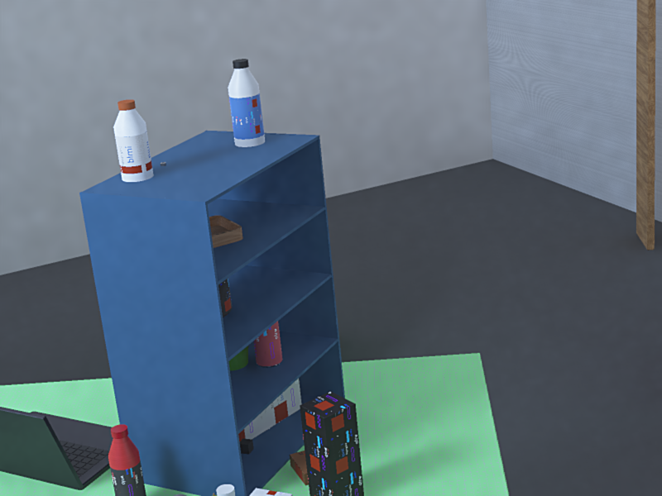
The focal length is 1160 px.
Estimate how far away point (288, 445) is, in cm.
230.7
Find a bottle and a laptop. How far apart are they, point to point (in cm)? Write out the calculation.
Bottle: pixel (125, 464), depth ≈ 208.4 cm
Laptop: pixel (45, 452), depth ≈ 219.2 cm
Gap in the image plane ≈ 17.1 cm
Depth gap = 219.2 - 208.4 = 10.8 cm
Distance = √(gap in the image plane² + depth gap²) = √(17.1² + 10.8²) = 20.2 cm
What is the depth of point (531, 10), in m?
5.963
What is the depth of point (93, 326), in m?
4.861
